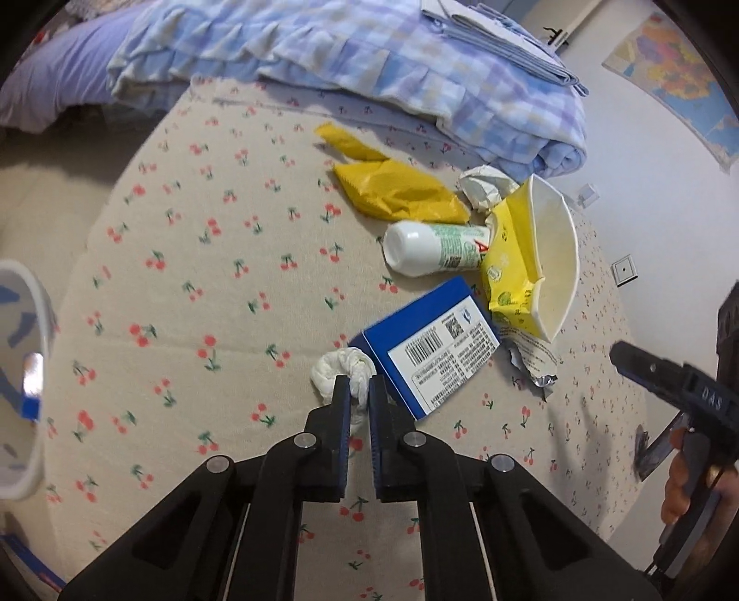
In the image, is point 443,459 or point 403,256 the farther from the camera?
point 403,256

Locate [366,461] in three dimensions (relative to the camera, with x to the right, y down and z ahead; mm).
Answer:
(3, 83, 142)

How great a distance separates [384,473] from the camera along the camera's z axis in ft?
0.226

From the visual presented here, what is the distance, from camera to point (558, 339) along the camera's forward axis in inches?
10.04

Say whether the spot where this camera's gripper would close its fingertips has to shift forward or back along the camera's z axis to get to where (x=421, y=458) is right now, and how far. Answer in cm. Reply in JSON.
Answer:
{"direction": "back", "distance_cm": 6.1}

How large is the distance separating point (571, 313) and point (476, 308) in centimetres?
21.5

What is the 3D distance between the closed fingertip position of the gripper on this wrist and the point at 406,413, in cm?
3.9

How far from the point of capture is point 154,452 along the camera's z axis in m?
0.102

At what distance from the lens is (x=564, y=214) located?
0.175m

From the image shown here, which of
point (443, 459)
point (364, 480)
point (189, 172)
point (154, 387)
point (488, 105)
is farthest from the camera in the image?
point (488, 105)

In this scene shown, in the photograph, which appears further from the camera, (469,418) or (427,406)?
(469,418)

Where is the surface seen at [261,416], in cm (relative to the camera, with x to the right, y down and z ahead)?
(-5.2, 5.4, 13.3)

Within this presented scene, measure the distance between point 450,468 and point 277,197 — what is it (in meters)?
0.196

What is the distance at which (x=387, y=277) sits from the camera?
197mm

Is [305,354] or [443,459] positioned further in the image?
[305,354]

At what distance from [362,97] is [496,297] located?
0.906 feet

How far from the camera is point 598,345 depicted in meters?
0.295

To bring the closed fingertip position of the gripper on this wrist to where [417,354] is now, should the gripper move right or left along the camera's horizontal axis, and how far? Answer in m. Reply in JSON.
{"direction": "right", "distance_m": 0.031}

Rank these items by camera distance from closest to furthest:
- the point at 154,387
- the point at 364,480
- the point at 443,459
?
1. the point at 443,459
2. the point at 154,387
3. the point at 364,480

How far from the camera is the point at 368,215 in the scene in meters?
0.214

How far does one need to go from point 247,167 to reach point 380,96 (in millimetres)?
168

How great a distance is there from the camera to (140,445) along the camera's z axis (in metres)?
0.100

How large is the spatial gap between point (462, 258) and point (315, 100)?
242mm

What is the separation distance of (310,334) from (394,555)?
0.480 ft

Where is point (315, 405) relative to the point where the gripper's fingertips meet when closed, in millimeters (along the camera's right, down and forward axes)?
(-25, 15, 15)

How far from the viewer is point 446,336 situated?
0.543 ft

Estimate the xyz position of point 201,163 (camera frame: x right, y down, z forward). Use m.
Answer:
(-0.127, -0.118, 0.176)
